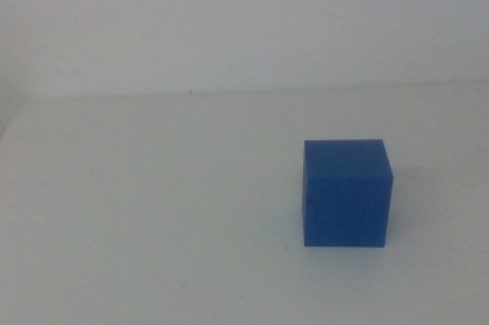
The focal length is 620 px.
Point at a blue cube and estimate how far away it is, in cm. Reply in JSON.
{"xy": [347, 171], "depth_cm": 35.4}
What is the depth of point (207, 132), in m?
0.529
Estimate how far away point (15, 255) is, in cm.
38.9
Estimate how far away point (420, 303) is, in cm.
33.4
